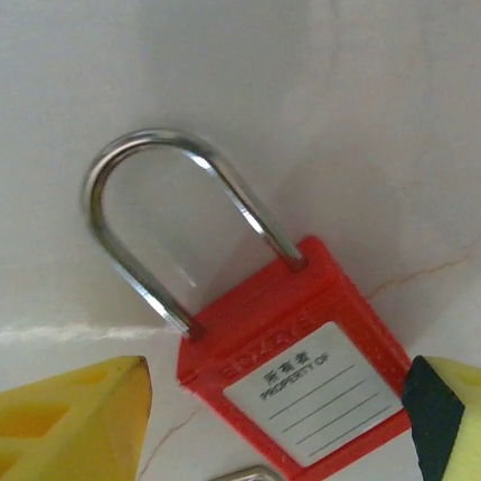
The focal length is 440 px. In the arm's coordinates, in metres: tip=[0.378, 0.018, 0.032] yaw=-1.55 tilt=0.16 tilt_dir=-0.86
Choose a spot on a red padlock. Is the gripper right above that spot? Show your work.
Red padlock: at (307, 384)
Going straight down, the gripper lands at: (282, 378)
Error right in the picture ~ 0.004 m
Error up in the picture ~ 0.001 m
Picture right, in the arm's axes = (cos(yaw), sin(yaw)) = (cos(-1.55), sin(-1.55)) = (0.021, -1.000)
Picture up, in the arm's axes = (-sin(yaw), cos(yaw)) = (1.000, 0.021)
Move = error right * picture right + error up * picture up = 0.004 * (0.021, -1.000) + 0.001 * (1.000, 0.021) = (0.001, -0.004) m
Target = tip + move = (0.378, 0.018) + (0.001, -0.004) = (0.379, 0.014) m
Length of the move = sqrt(0.001**2 + (-0.004)**2) = 0.004 m
Lined up (within 0.02 m)? 0.004 < 0.02, so yes
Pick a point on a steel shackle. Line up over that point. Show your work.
Steel shackle: at (133, 227)
Going straight down, the gripper lands at: (282, 378)
Error right in the picture ~ -0.031 m
Error up in the picture ~ 0.030 m
Picture right, in the arm's axes = (cos(yaw), sin(yaw)) = (cos(-1.55), sin(-1.55)) = (0.021, -1.000)
Picture up, in the arm's axes = (-sin(yaw), cos(yaw)) = (1.000, 0.021)
Move = error right * picture right + error up * picture up = -0.031 * (0.021, -1.000) + 0.030 * (1.000, 0.021) = (0.029, 0.032) m
Target = tip + move = (0.378, 0.018) + (0.029, 0.032) = (0.407, 0.050) m
Length of the move = sqrt(0.029**2 + 0.032**2) = 0.043 m
Lined up already (within 0.02 m)? 0.043 >= 0.02, so no
